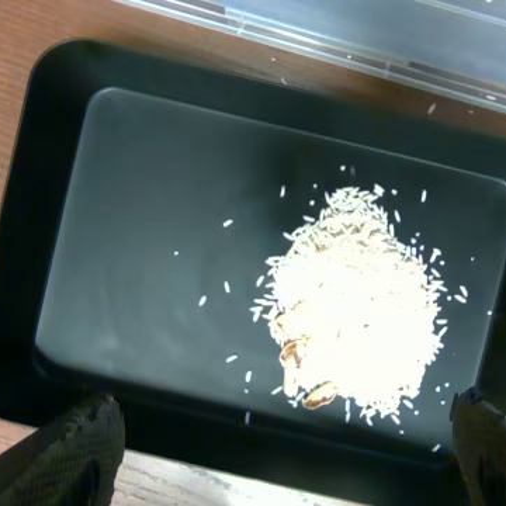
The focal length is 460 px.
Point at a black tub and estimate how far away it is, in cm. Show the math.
Position in the image: (165, 146)
Edges: (227, 470), (316, 95)
Size in pixels = √((316 - 227)² + (470 - 95)²) = 385 px
Actual size ≈ 19.1 cm
Depth = focal length · actual size / size in pixels = 460 · 19.1 / 385 = 22.8 cm
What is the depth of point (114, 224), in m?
0.253
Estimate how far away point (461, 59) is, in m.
0.233
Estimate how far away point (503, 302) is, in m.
0.253
